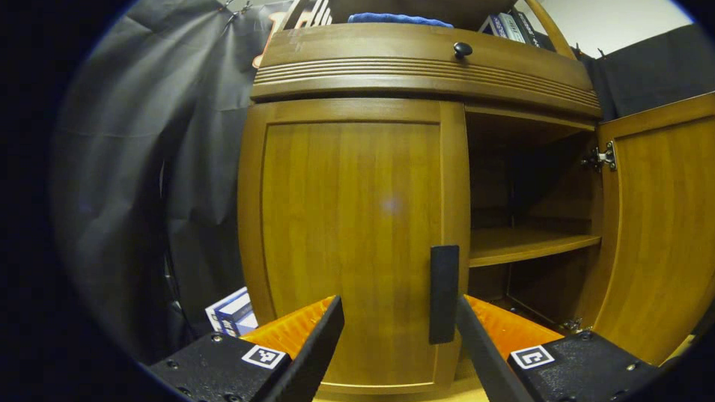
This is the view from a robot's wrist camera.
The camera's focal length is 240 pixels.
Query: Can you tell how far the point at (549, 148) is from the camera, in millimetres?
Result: ~378 mm
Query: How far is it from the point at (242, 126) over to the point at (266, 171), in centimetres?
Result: ~48.9 cm
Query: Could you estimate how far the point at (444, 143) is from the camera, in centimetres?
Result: ~24.5 cm
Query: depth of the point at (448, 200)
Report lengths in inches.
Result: ~9.6 in
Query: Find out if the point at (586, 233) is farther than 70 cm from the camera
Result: No
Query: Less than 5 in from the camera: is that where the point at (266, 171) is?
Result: No
